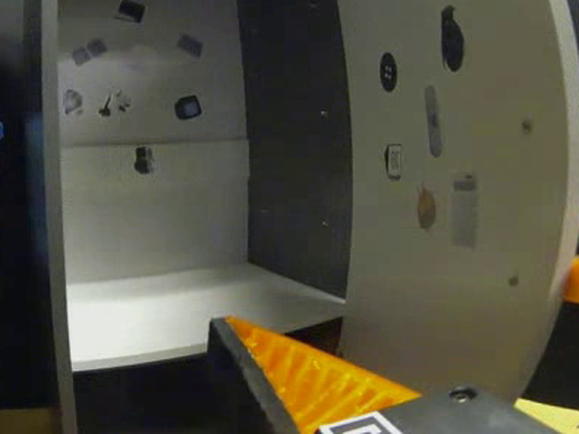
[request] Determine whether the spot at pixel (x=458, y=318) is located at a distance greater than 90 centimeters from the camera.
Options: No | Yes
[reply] No
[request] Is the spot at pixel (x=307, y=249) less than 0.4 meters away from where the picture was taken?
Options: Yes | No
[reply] No
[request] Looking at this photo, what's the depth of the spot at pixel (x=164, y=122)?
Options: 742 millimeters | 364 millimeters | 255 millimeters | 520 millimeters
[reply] 742 millimeters
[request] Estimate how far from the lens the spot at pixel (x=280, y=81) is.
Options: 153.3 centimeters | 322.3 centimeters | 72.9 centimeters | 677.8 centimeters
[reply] 72.9 centimeters
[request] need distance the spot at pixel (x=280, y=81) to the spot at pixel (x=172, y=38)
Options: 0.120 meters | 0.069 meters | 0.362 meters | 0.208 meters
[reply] 0.208 meters
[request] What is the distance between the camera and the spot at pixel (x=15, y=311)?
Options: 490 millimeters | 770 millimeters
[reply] 770 millimeters
